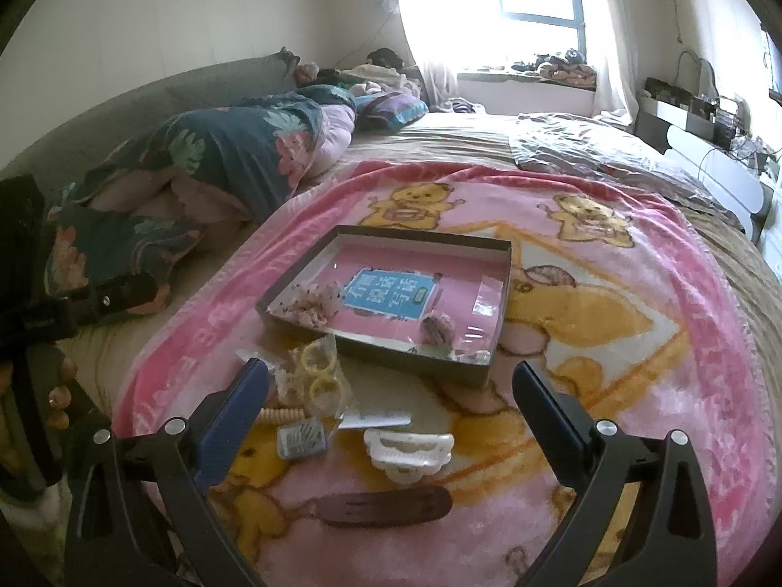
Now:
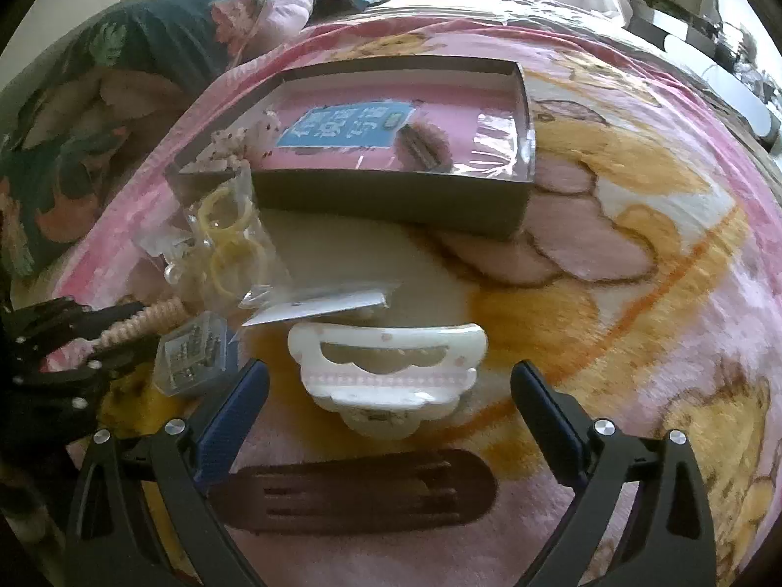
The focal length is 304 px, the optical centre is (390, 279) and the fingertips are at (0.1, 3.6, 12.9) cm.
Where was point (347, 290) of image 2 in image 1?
[390, 414]
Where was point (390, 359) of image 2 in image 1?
[411, 447]
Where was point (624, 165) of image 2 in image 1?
[575, 325]
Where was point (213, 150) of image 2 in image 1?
[295, 299]
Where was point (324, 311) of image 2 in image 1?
[381, 424]
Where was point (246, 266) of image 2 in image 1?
[333, 394]
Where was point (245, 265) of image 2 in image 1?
[332, 393]
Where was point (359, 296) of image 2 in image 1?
[397, 418]
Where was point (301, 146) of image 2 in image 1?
[358, 307]
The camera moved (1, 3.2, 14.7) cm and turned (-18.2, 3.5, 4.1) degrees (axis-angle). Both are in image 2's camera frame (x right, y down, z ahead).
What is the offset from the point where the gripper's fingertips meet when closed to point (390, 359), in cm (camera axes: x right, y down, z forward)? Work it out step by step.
In image 1: (411, 447)
Lens distortion: too large to triangulate
Depth by eye ≈ 10.8 cm
Right of the camera = (x - centre x) · depth / focal length = (390 - 390) · 10.8 / 304 = 0.0 cm
Down from the camera = (y - centre y) · depth / focal length = (359 - 279) · 10.8 / 304 = 2.8 cm
Offset = (right, down, depth) - fingertips = (0.0, 2.8, 10.8) - (0.1, 3.6, 12.9) = (-0.1, -0.8, -2.1) cm
Between the fingers? maybe
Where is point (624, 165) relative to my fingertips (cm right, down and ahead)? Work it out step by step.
In image 1: (575, 325)
Lens distortion: too large to triangulate
Depth by eye ≈ 18.8 cm
Right of the camera ≈ 20.0 cm
Down from the camera ≈ -9.7 cm
Offset = (right, down, depth) - fingertips = (20.0, -9.7, 18.8) - (0.1, 3.6, 12.9) = (19.9, -13.3, 5.9) cm
Between the fingers? no
